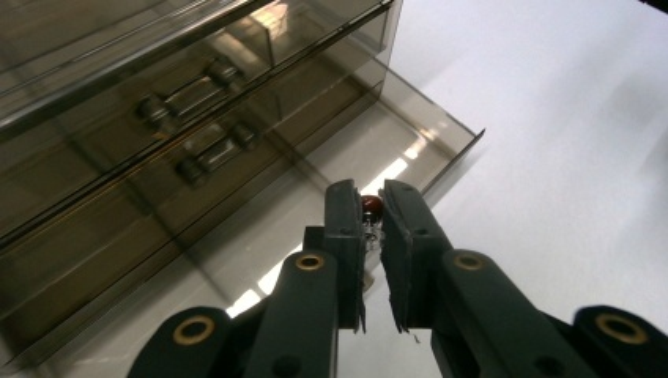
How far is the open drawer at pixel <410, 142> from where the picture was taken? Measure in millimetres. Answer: Roughly 210 millimetres
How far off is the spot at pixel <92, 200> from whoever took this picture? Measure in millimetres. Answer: Roughly 113 millimetres
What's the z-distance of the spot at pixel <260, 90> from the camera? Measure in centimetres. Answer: Roughly 13.8 centimetres
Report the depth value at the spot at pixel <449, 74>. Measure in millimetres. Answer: Roughly 242 millimetres
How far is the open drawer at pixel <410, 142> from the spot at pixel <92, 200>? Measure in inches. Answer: Roughly 6.4 inches
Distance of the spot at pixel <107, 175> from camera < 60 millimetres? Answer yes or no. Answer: No
